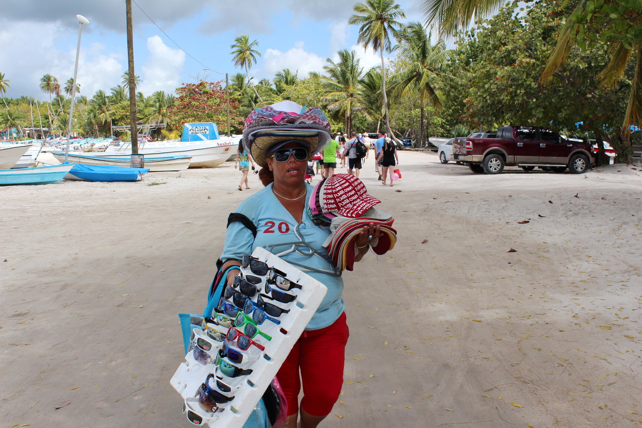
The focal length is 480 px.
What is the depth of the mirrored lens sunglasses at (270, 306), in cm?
190.3
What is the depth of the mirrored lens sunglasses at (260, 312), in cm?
192.2
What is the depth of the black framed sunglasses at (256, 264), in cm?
201.4
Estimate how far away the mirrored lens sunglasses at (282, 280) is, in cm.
193.8
